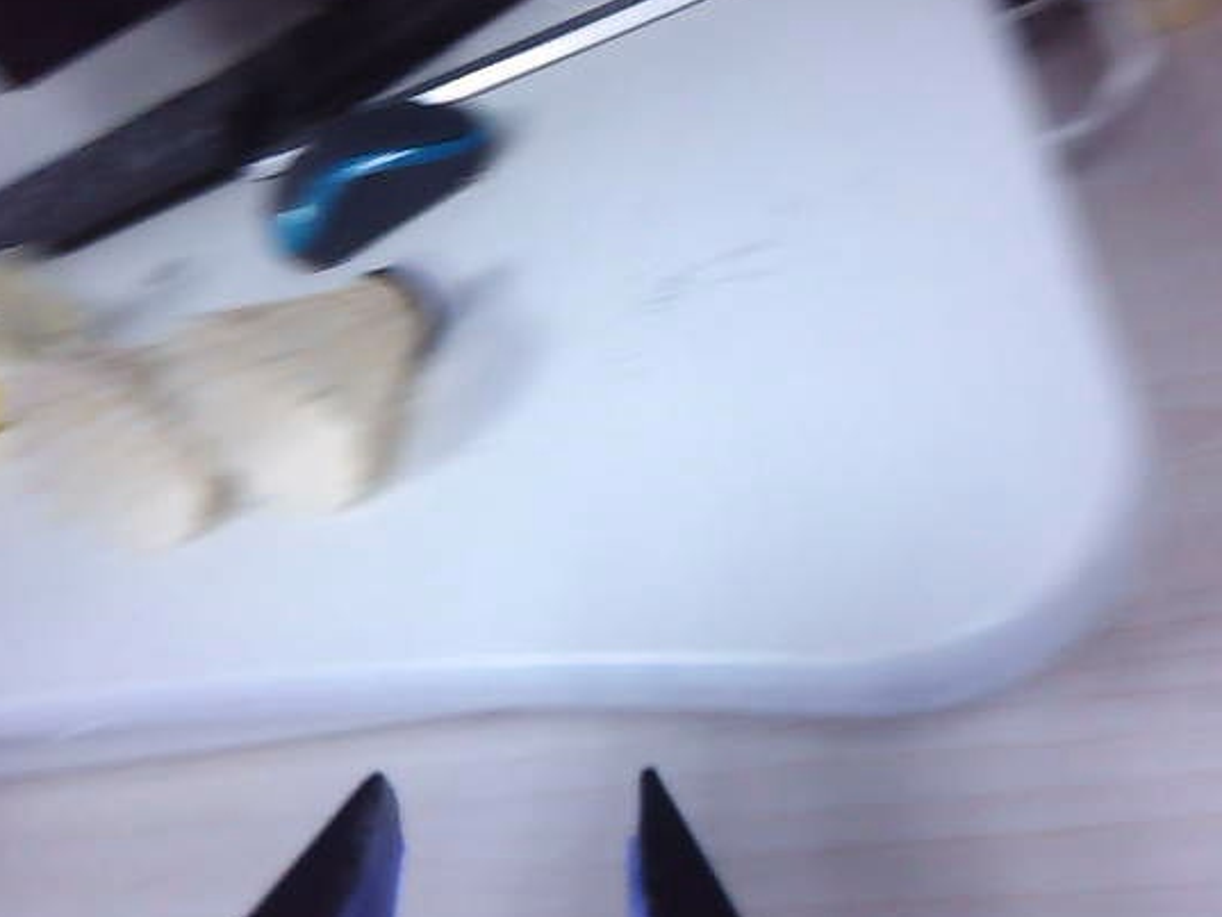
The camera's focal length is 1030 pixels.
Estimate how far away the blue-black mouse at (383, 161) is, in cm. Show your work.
Physical size ~ 8.5 cm
Opposite edges: (275, 229), (464, 112)
Size in the image = sqrt((464 - 275)**2 + (229 - 112)**2) = 222 px
Depth = focal length * physical size / size in the image = 1030 * 8.5 / 222 = 39.4 cm
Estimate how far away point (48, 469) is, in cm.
30.7
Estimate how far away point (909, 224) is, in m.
0.251
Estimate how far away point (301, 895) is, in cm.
7.8
